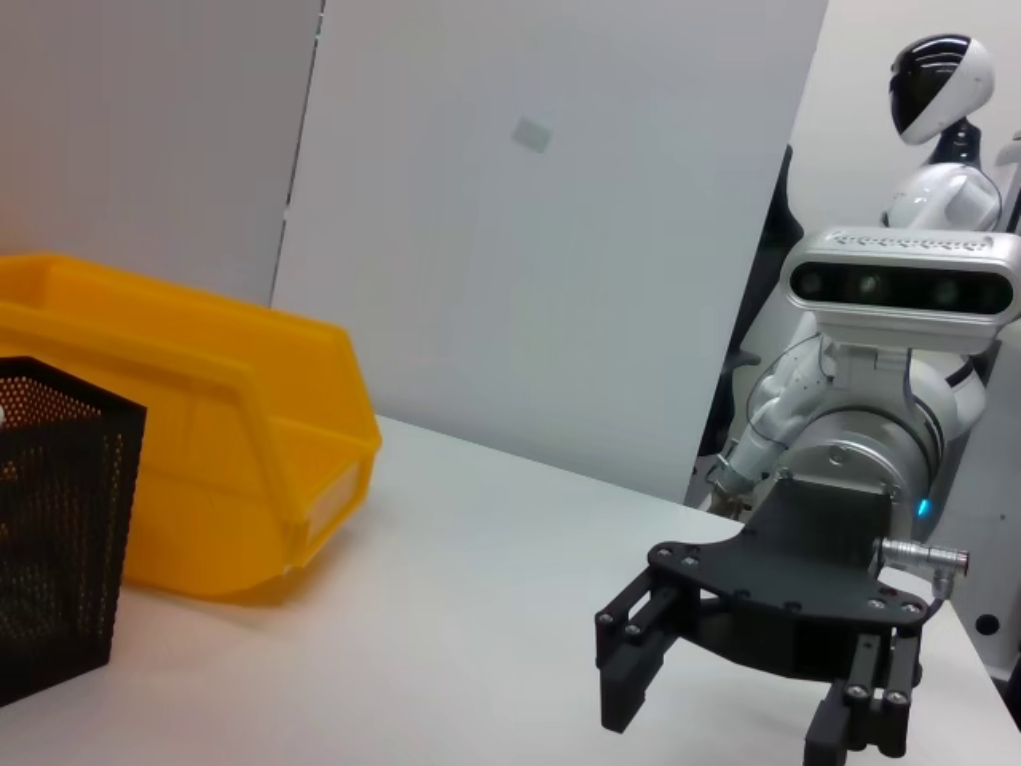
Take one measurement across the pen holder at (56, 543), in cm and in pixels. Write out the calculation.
Actual size ~ 11.7 cm
Opposite edges: (72, 377), (72, 677)
Apparent size = 677 - 377 = 300 px
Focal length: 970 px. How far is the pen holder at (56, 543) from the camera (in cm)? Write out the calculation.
Depth = focal length * actual size / apparent size = 970 * 11.7 / 300 = 37.8 cm
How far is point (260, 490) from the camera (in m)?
0.44
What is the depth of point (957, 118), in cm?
190.5
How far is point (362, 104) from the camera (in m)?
0.83
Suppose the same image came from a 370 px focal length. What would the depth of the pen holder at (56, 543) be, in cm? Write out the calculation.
Depth = focal length * actual size / apparent size = 370 * 11.7 / 300 = 14.4 cm
